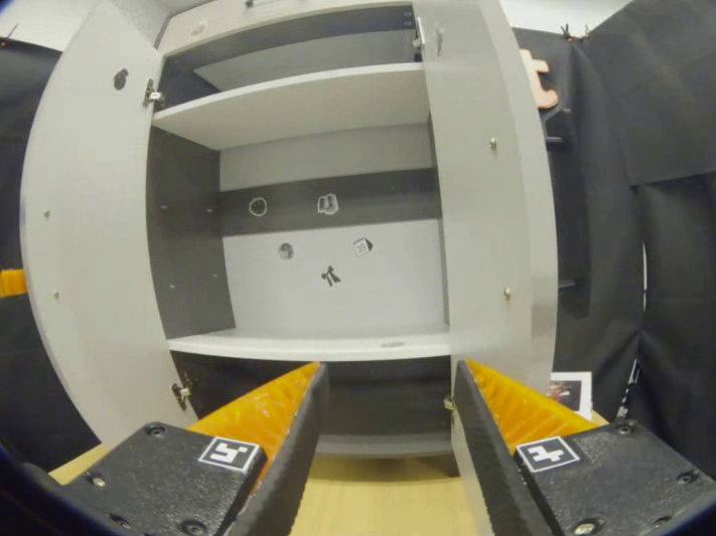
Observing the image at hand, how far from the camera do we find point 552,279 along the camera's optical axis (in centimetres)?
13.8

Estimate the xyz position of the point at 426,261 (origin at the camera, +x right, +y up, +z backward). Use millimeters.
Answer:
(148, 14, -685)

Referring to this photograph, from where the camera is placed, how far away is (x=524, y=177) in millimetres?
134

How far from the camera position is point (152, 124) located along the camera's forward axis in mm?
453

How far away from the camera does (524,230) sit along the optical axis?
0.143m

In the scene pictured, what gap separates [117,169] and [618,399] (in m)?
1.714

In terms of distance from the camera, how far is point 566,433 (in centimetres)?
7.5

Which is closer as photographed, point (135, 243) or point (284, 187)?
point (135, 243)

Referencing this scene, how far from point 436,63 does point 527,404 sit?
36.4 cm

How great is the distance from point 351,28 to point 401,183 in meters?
0.379

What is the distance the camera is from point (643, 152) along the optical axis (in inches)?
24.79

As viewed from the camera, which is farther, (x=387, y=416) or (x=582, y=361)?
(x=582, y=361)

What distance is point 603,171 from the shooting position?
0.759 m

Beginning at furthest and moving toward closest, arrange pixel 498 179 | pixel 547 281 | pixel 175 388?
pixel 175 388 > pixel 498 179 > pixel 547 281

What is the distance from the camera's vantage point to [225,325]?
29.15 inches

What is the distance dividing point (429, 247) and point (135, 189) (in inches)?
23.61

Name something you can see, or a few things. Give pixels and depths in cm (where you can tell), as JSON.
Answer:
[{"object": "small card", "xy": [572, 391], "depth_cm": 53.7}, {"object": "grey shoe cabinet", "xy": [305, 103], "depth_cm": 47.0}, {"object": "light wooden floor", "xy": [386, 525]}]

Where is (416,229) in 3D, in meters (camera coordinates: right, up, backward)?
(0.124, 0.092, -0.674)
